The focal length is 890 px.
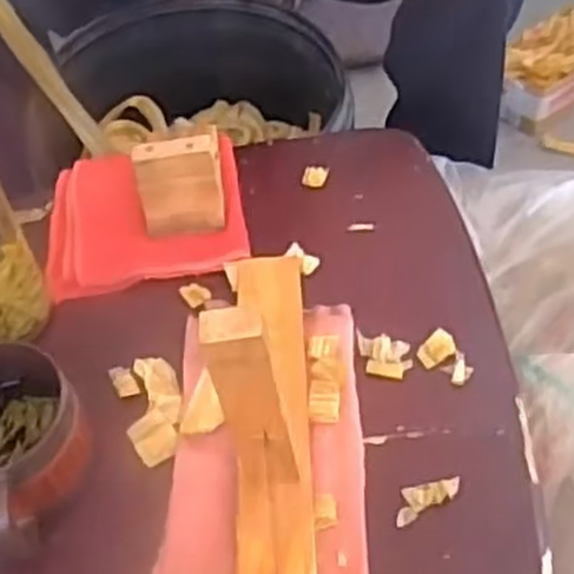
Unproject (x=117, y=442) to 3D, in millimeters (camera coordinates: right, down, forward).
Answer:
(-112, 102, 585)

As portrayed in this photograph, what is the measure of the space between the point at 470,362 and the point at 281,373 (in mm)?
128

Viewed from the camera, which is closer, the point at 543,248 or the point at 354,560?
the point at 354,560

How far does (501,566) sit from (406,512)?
0.202ft

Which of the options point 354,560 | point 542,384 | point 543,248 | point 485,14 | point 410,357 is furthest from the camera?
point 485,14

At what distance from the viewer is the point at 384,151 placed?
752 mm

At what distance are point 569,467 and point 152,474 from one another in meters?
0.315

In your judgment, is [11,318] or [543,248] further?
[543,248]

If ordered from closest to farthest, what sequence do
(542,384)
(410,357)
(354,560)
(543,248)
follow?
(354,560), (410,357), (542,384), (543,248)

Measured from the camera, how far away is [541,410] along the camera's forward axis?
694mm

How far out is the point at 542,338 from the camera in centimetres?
75.0

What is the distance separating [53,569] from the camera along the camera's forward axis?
1.776 feet

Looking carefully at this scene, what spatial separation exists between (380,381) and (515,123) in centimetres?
86.9

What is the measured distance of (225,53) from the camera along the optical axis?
103.6cm

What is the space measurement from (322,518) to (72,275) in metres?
0.275

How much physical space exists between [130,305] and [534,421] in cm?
31.9

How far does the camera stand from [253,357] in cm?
43.4

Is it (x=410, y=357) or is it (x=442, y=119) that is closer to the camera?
(x=410, y=357)

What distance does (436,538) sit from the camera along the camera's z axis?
0.538m

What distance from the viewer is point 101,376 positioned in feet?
2.022

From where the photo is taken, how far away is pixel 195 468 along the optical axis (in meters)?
0.564

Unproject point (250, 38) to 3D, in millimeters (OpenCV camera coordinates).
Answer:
(-42, -286, 1024)

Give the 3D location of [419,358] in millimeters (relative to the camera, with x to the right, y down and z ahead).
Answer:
(90, 49, 614)
